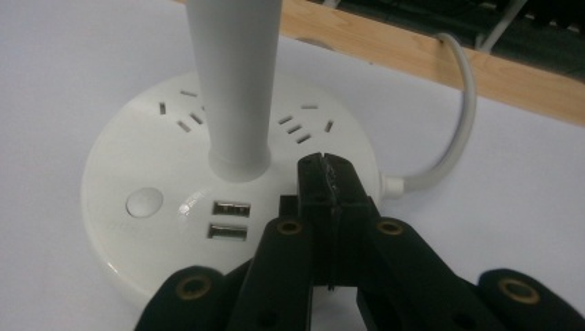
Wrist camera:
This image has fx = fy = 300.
Please work out how wide the round button is. Give it in inches. Reply in plain English.
Answer:
Best guess: 0.5 in.
Could you work out the distance between the round button located at (144, 203) and the white stem located at (236, 83)? Give it in inches. Reply in plain English.
Answer:
The distance is about 2.3 in.
